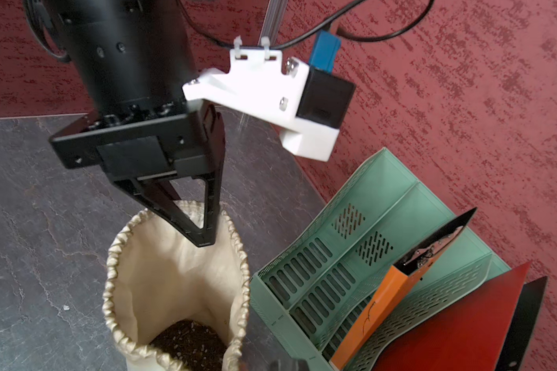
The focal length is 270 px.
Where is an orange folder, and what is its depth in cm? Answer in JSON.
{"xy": [411, 266], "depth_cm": 29.2}
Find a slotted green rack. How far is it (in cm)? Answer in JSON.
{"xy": [367, 206], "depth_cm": 55.3}
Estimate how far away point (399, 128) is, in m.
0.561
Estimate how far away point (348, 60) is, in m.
0.609
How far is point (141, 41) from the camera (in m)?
0.118
